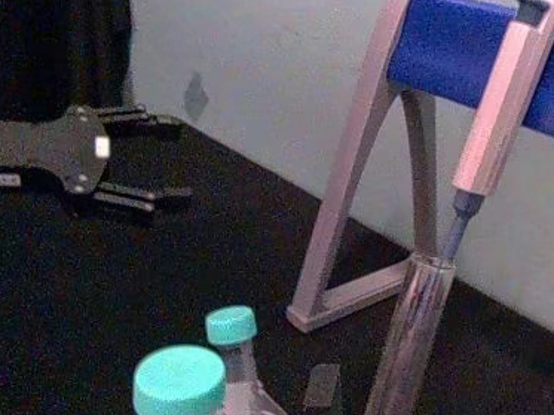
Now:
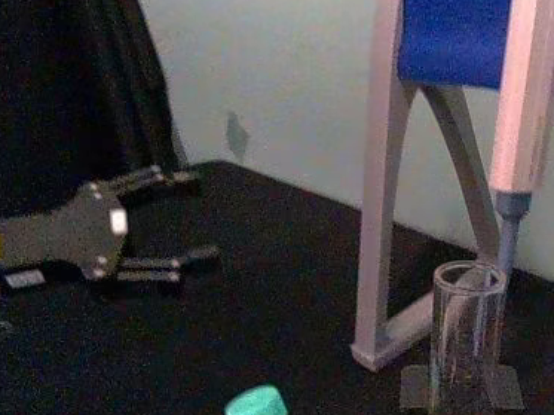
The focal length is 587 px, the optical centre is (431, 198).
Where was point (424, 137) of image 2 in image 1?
[390, 136]
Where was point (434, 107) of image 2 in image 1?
[407, 112]
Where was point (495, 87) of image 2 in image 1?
[472, 105]
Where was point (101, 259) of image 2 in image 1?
[82, 177]
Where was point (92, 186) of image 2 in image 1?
[79, 109]
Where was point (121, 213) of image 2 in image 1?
[105, 139]
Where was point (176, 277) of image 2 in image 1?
[150, 208]
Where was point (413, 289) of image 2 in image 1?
[351, 269]
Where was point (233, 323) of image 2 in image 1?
[174, 269]
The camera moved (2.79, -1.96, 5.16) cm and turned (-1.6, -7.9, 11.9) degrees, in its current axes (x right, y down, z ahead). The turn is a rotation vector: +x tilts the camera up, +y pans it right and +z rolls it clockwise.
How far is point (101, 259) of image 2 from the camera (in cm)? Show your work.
Same point in image 1: (82, 177)
Lens distortion: small
Without the rotation = (82, 177) rotated by (1.6, 7.9, -11.9) degrees = (185, 222)
Disparity in x = 185 - 101 = 84 px
Pixels from centre = 185 - 431 = -246 px
Depth = (focal length * move right - pixels from centre * move ahead) / disparity = (587 * 2.79 - (-246) * 5.16) / 84 = (1637.73 - (-1269.36)) / 84 = 2907.09 / 84 = 34.6 cm
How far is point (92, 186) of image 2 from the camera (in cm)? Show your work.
Same point in image 1: (79, 109)
Lens distortion: small
Without the rotation = (79, 109) rotated by (1.6, 7.9, -11.9) degrees = (169, 161)
Disparity in x = 169 - 92 = 77 px
Pixels from centre = 169 - 431 = -262 px
Depth = (focal length * move right - pixels from centre * move ahead) / disparity = (587 * 2.79 - (-262) * 5.16) / 77 = (1637.73 - (-1351.92)) / 77 = 2989.65 / 77 = 38.8 cm
